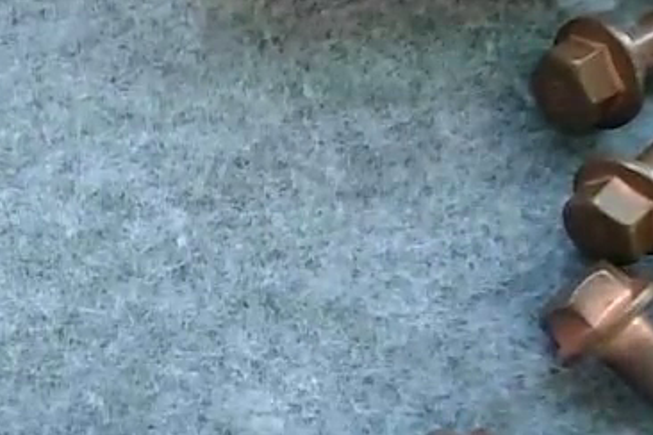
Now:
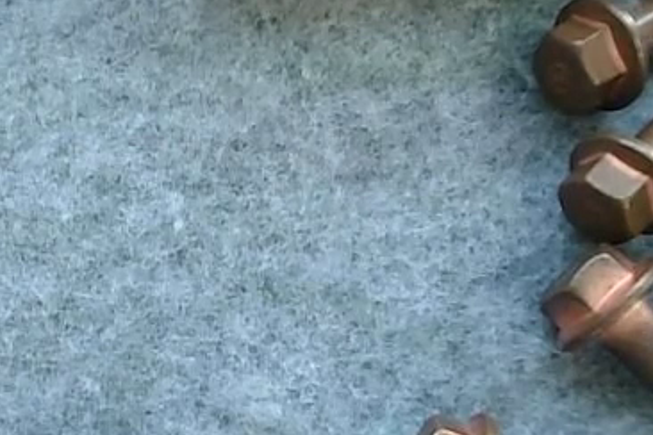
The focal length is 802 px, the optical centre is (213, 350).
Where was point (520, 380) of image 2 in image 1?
[520, 395]
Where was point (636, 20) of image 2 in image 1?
[633, 40]
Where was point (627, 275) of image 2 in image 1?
[625, 291]
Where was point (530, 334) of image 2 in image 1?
[530, 350]
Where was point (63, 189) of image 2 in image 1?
[68, 206]
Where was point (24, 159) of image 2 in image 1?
[29, 176]
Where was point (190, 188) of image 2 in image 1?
[192, 204]
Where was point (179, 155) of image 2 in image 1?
[182, 173]
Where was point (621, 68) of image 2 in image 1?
[619, 87]
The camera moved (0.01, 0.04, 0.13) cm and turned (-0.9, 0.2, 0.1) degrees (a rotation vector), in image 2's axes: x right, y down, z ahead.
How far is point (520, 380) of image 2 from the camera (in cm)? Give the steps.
Match in image 1: (520, 395)
Lens distortion: small
With the camera's turn undone = (520, 395) rotated by (0.9, -0.2, -0.1) degrees = (517, 382)
Shift in x = 517 - 520 = -3 px, too small to triangulate
Estimated depth: about 14.2 cm
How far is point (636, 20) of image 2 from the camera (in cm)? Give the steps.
Match in image 1: (633, 40)
Lens distortion: small
With the camera's turn undone = (633, 40) rotated by (0.9, -0.2, -0.1) degrees = (631, 25)
Shift in x = 631 - 636 = -5 px, too small to triangulate
Estimated depth: about 13.7 cm
